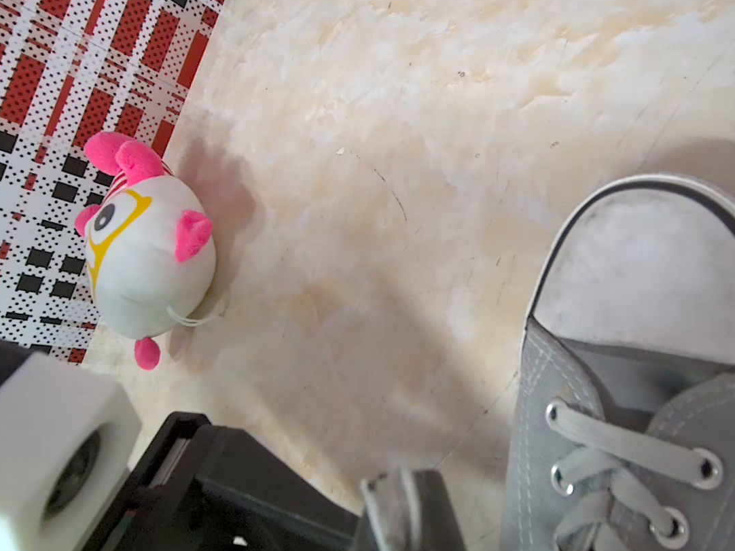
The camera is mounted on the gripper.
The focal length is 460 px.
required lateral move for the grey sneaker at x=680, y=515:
right
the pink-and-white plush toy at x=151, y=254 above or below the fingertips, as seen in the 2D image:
above
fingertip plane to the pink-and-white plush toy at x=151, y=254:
0.233 m
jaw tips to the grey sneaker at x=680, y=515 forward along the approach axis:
0.014 m
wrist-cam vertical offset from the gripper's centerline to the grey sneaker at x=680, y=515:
down by 0.021 m
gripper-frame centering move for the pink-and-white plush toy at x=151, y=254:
left by 0.186 m, then down by 0.064 m
